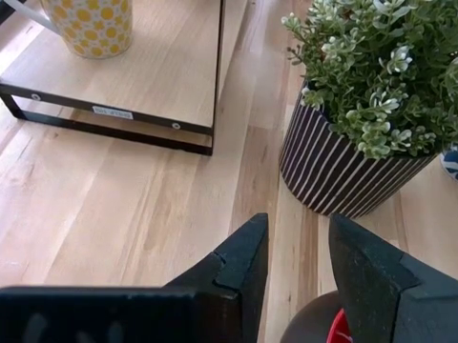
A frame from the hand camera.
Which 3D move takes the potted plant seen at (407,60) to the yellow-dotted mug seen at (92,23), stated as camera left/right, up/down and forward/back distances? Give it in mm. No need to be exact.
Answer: 246 millimetres left / 76 millimetres up / 111 millimetres forward
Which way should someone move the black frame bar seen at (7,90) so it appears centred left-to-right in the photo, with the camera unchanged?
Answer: right
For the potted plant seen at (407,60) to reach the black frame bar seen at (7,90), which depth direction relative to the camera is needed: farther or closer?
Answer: farther
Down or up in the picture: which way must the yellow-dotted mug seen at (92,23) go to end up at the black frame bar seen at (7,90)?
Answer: down
